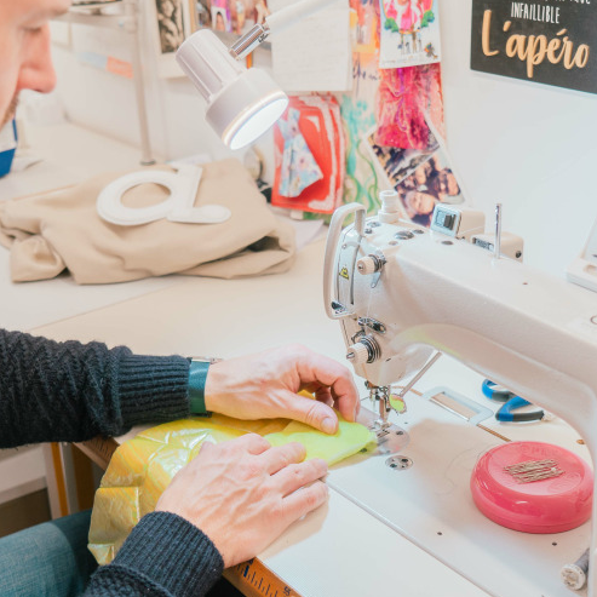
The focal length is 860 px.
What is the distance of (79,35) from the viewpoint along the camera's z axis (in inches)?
104

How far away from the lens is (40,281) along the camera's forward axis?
5.22ft

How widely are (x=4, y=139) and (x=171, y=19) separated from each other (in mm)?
519

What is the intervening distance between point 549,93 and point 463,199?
26cm

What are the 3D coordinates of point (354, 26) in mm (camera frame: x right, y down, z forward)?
(104, -507, 1614)

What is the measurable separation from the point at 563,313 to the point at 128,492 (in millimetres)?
543

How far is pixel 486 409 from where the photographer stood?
1127mm

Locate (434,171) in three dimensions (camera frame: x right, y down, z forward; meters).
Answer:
(0.24, -0.23, 1.54)

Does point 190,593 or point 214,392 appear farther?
point 214,392

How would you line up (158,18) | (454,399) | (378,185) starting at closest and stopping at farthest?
(454,399) < (378,185) < (158,18)

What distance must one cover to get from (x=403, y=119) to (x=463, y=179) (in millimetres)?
173

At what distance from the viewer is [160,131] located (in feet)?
7.76

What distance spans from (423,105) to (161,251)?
1.74 feet

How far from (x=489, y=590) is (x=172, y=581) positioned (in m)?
0.31

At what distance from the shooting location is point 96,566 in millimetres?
1189

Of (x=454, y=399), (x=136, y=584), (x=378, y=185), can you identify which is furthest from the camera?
(x=378, y=185)

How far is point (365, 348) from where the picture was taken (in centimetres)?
100

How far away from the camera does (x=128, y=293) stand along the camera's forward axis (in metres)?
1.54

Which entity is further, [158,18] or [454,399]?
[158,18]

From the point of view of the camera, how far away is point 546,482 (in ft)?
3.01

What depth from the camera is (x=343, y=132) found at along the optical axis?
1.73m

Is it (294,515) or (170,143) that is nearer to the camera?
(294,515)

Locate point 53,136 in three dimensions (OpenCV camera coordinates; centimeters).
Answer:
(-76, -50, 267)
